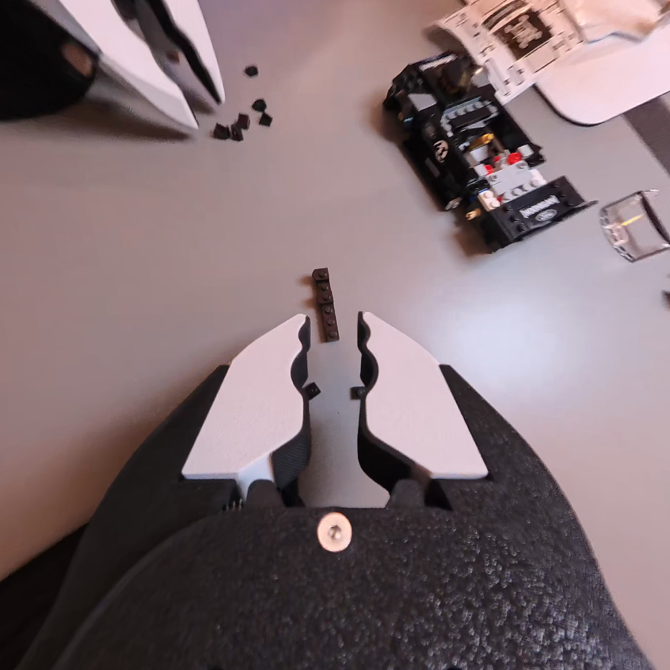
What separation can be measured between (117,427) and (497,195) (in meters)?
0.282

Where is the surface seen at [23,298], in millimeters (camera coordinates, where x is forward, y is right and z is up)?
(179, -199, 23)

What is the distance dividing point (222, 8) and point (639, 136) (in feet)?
1.225

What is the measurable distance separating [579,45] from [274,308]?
1.151 feet

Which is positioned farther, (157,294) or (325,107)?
(325,107)

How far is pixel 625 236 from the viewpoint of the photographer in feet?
0.691

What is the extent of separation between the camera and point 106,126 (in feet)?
0.691

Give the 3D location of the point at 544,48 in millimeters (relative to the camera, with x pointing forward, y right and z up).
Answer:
(238, 177, 243)

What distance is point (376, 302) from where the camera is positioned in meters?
0.193

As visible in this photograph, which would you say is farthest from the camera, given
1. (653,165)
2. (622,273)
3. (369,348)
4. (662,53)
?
(662,53)

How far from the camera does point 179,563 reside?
4.6 centimetres

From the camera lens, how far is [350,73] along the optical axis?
0.773 ft

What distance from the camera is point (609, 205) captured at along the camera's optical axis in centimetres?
21.7

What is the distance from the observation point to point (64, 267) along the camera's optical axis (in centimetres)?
18.5

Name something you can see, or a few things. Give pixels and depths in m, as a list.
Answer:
- car (489, 174): 0.193 m
- booklet (507, 43): 0.235 m

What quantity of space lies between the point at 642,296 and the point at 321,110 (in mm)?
280

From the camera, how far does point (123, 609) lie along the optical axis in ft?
0.135
